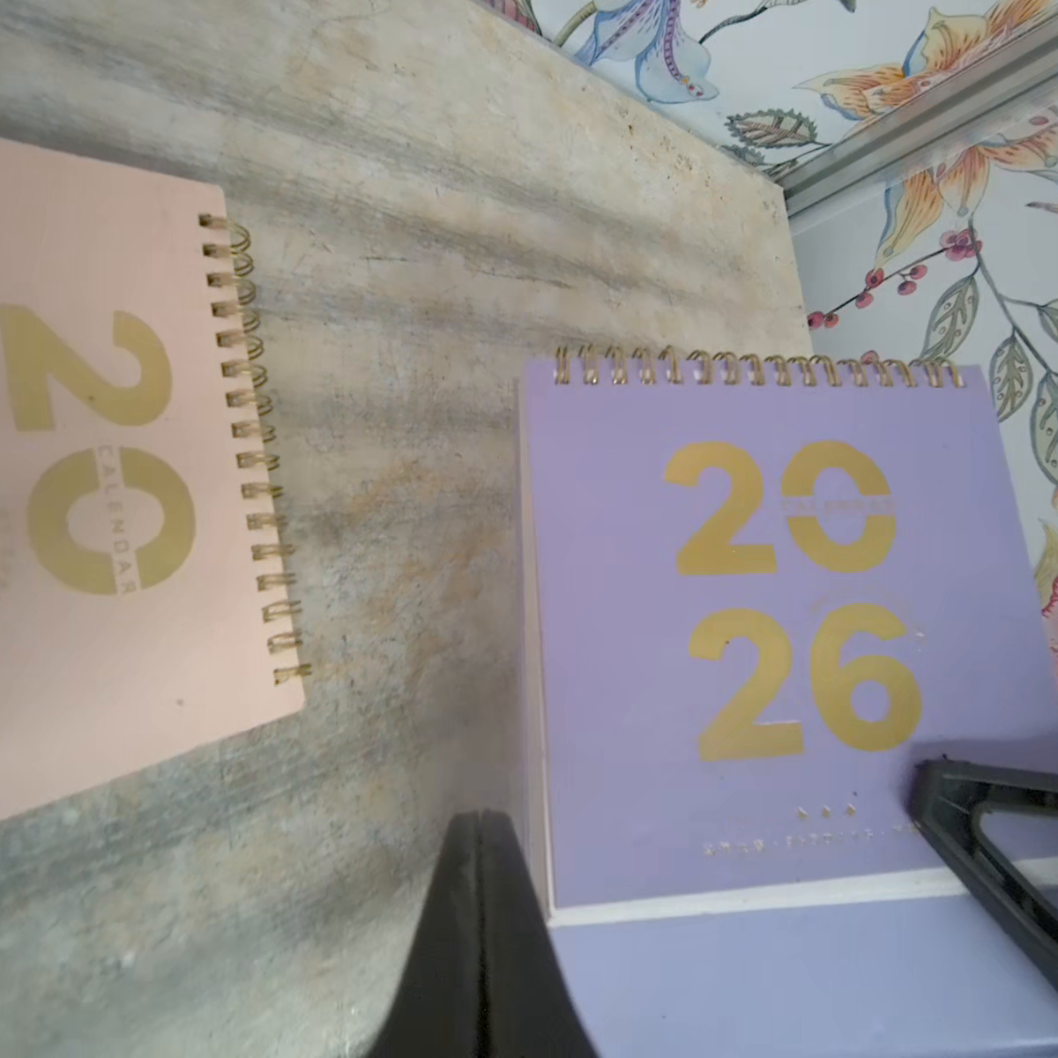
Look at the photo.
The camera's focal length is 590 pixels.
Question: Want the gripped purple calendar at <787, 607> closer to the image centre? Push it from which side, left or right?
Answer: right

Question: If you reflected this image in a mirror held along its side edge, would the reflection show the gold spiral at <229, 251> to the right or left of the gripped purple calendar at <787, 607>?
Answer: right

